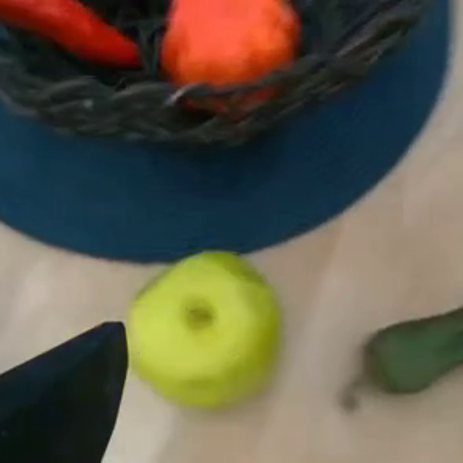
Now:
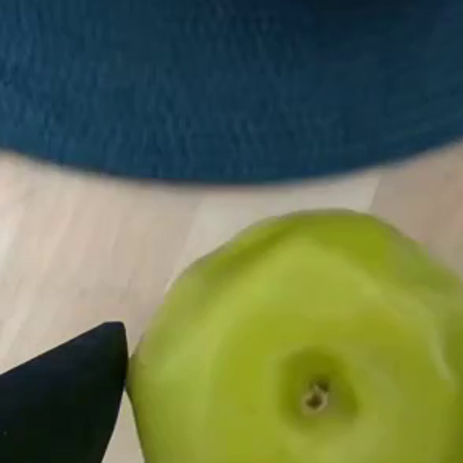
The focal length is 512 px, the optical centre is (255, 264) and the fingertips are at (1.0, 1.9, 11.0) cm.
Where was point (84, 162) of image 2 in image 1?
[93, 251]
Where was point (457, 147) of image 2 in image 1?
[279, 245]
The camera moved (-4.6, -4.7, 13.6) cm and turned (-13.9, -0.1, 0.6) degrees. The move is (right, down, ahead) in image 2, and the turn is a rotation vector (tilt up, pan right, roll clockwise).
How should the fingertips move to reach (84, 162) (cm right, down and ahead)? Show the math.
Same point in image 1: (93, 251)
Lens distortion: small, but the shift is too small to rely on once the turn is undone
Depth ≈ 14.7 cm
Right of the camera = (x − centre x) × depth / focal length = (84 − 255) × 14.7 / 512 = -4.9 cm
Down from the camera = (y − centre y) × depth / focal length = (162 − 264) × 14.7 / 512 = -2.9 cm
From the fingertips = (right, down, depth) − fingertips = (-4.9, -2.9, 14.7) − (1.0, 1.9, 11.0) = (-5.9, -4.8, 3.7) cm
Between the fingers? no
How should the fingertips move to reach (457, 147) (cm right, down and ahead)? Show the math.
Same point in image 1: (279, 245)
Lens distortion: small
Corrected for the turn = (279, 245) rotated by (13.9, 0.1, -0.6) degrees = (280, 117)
Parallax in x = 280 − 457 = -177 px
Pixels from centre = 280 − 255 = 25 px
Depth = (focal length × move right − pixels from centre × move ahead) / parallax = (512 × (-4.6) − 25 × 13.6) / (-177) = (-2355.2 − 340) / (-177) = -2695.2 / (-177) = 15.2 cm
Right of the camera = (x − centre x) × depth / focal length = (457 − 255) × 15.2 / 512 = 6.0 cm
Down from the camera = (y − centre y) × depth / focal length = (147 − 264) × 15.2 / 512 = -3.5 cm
From the fingertips = (right, down, depth) − fingertips = (6.0, -3.5, 15.2) − (1.0, 1.9, 11.0) = (5.0, -5.4, 4.2) cm
Between the fingers? no
